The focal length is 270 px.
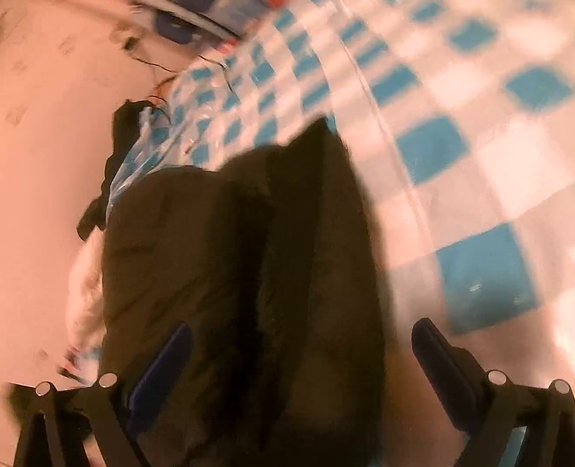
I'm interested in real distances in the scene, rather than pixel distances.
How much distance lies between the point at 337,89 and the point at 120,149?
657 mm

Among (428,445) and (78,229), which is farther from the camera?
(78,229)

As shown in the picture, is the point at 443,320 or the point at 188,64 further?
the point at 188,64

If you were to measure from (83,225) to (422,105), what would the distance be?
923mm

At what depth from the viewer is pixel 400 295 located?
0.542ft

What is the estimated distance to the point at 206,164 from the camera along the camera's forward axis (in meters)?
0.60

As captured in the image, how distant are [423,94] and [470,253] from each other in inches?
6.49

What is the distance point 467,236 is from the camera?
0.465ft

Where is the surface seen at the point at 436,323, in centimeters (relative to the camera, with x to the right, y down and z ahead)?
(9.0, 5.4, 13.8)

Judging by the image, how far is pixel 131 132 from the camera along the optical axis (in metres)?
0.67

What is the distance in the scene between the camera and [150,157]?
66.3 cm

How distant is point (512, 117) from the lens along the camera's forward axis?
0.430 ft

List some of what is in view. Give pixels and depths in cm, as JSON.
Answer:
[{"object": "black cloth", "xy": [121, 129], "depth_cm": 65.9}, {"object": "sheet", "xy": [496, 139], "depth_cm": 14.0}]

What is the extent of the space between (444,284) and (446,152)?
0.10 m

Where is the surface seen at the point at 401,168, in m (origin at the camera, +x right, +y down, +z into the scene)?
(0.093, -0.054, 0.204)

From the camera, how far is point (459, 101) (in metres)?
0.17

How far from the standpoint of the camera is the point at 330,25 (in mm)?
412

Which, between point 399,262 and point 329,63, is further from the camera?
point 329,63
